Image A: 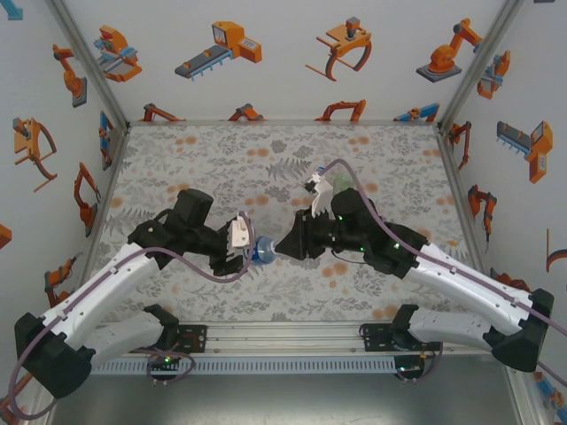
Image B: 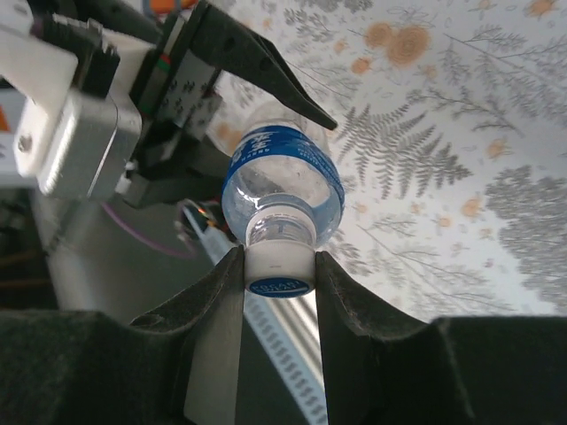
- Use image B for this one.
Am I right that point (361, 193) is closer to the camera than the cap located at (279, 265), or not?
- No
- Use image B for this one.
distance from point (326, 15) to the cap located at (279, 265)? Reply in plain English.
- Close to 43.1 cm.
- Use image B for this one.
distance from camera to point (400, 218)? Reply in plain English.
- Roughly 36.8 cm from the viewpoint.
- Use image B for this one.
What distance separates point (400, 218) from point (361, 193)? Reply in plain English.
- The distance is about 5.4 cm.
